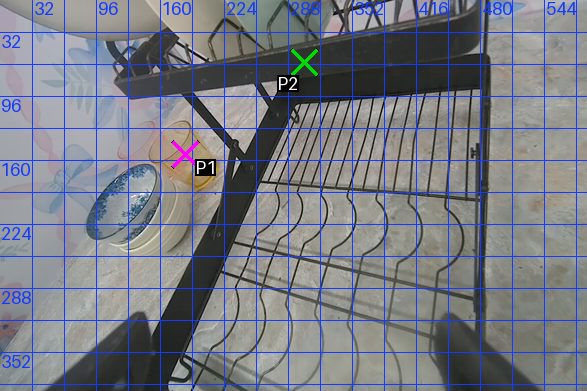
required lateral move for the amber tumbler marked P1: Left.
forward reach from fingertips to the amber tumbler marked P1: 0.36 meters.
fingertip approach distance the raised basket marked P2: 0.10 meters.
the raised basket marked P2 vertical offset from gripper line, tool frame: 0.06 meters up.
